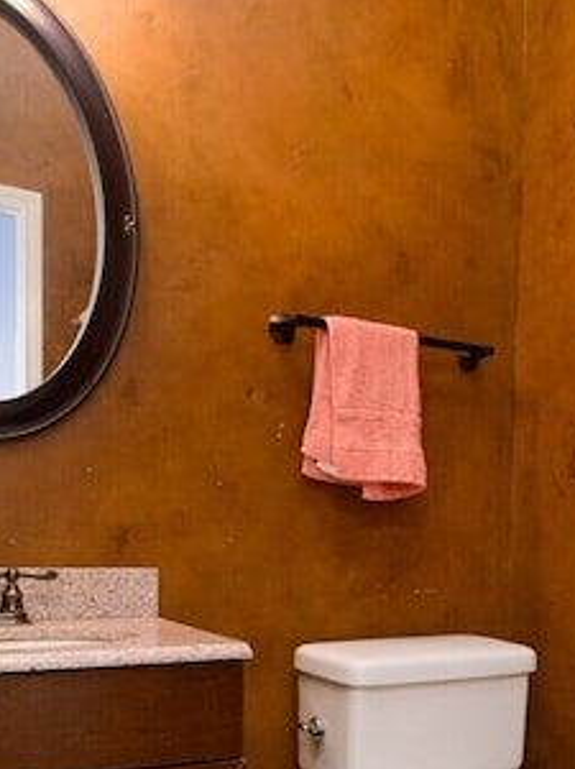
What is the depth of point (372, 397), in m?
1.817
